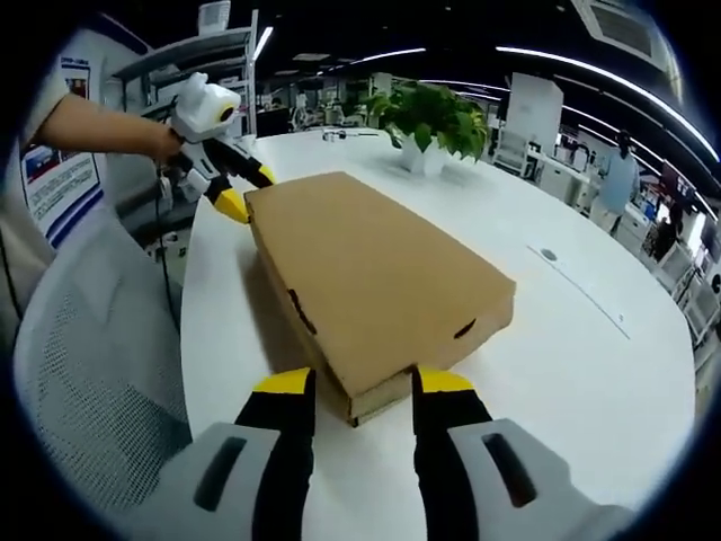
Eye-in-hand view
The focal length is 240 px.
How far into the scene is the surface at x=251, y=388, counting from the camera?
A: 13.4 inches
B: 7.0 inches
B: 7.0 inches
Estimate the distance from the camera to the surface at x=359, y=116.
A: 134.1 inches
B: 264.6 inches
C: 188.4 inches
C: 188.4 inches
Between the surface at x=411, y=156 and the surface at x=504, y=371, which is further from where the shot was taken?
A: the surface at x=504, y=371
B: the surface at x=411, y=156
B: the surface at x=411, y=156
